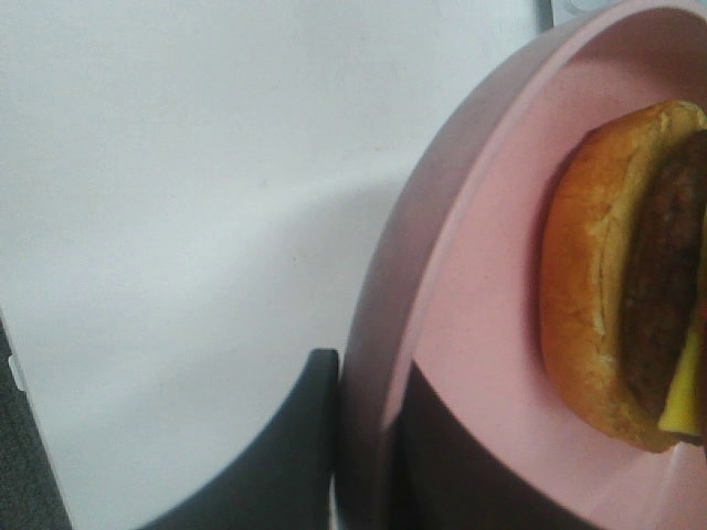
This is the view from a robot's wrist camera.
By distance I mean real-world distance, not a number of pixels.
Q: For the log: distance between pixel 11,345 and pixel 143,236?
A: Approx. 6.1cm.
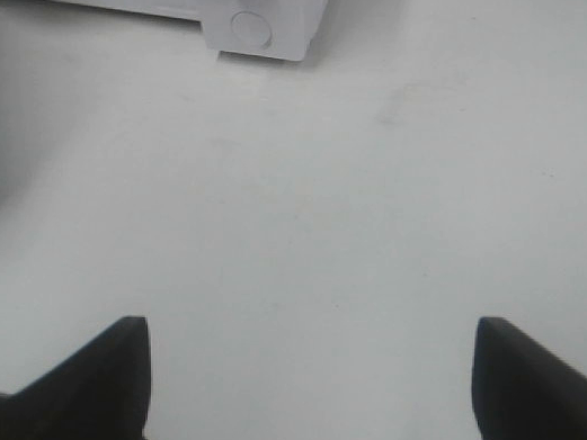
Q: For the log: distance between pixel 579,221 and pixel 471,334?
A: Approx. 12.8cm.
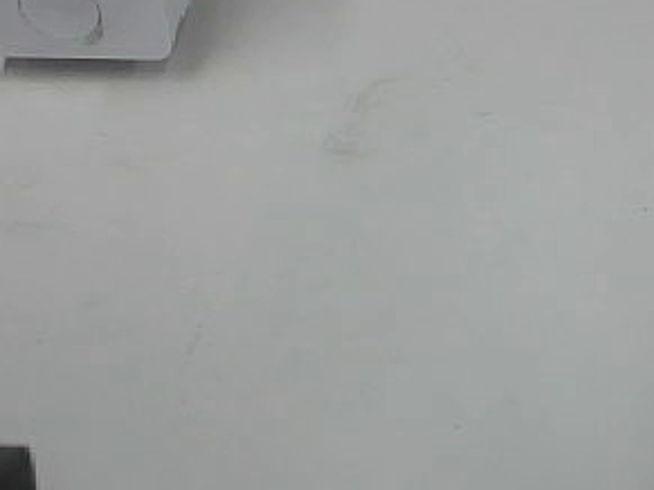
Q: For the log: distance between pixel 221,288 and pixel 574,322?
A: Approx. 14.0cm.
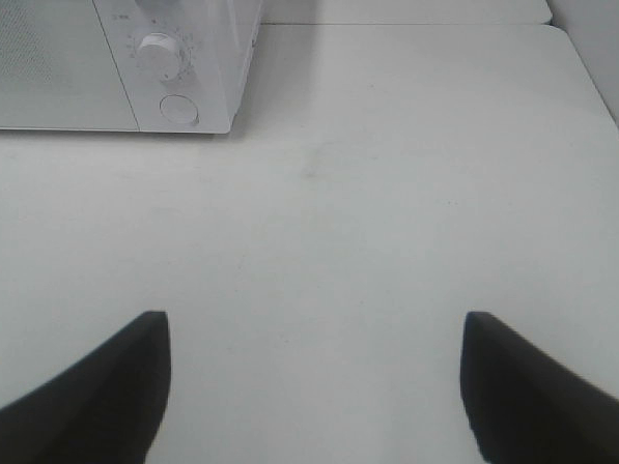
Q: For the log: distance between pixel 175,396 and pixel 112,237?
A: Approx. 16.4cm.
